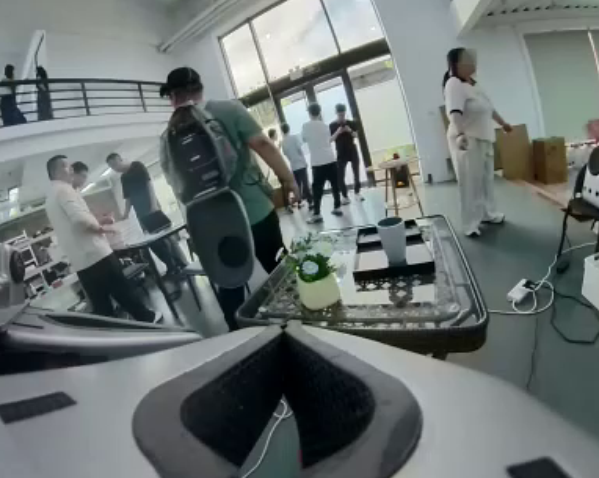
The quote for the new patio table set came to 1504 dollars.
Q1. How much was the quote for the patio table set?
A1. 1504 dollars

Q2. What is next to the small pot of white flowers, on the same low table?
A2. A grey cup

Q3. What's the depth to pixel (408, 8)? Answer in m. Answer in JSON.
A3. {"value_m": 2.76}

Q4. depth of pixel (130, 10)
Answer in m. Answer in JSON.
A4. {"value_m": 3.03}

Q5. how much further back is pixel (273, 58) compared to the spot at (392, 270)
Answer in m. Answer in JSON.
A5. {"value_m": 3.49}

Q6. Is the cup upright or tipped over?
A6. The cup is standing upright.

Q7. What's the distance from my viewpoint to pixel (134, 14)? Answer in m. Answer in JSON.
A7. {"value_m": 3.12}

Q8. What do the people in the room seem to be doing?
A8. Standing around and walking about

